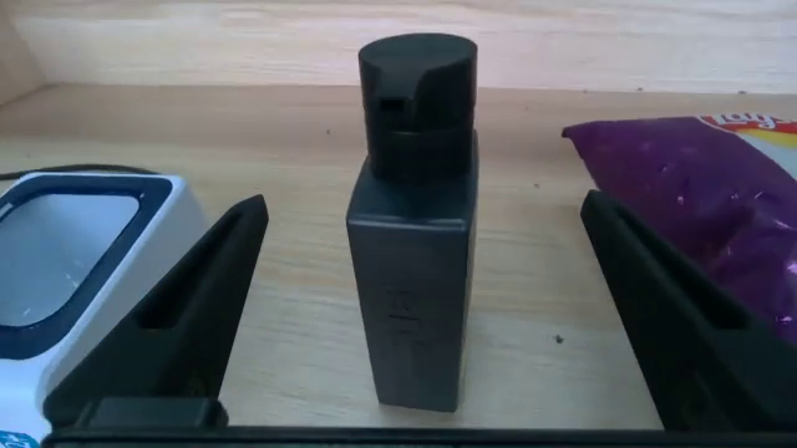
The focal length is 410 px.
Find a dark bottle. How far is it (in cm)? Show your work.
Position in the image: (414, 237)
Endpoints: (346, 217), (474, 224)
Size in the image = √((474 - 346)² + (224 - 217)²) = 128 px
True size ≈ 3.2 cm
Depth = focal length · true size / size in the image = 410 · 3.2 / 128 = 10.2 cm
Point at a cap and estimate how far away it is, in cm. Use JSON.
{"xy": [417, 92], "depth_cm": 9.4}
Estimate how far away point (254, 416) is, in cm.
16.7
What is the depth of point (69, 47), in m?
0.49
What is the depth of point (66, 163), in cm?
36.5
